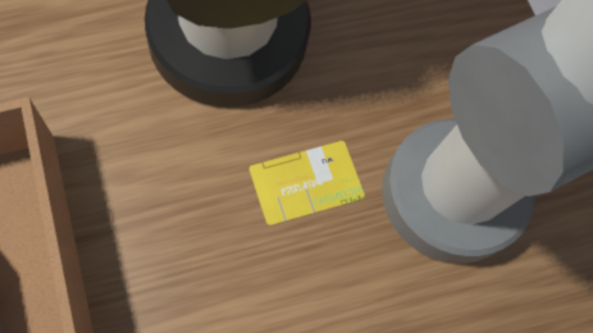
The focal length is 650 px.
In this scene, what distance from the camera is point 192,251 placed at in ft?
1.692

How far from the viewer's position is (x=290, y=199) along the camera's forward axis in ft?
1.771

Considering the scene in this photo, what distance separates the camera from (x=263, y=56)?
544mm

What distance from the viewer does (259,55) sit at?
544 millimetres

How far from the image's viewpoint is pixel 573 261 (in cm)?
55.0

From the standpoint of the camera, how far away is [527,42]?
0.334 meters

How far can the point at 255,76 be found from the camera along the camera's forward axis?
1.763 ft

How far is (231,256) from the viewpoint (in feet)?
1.700
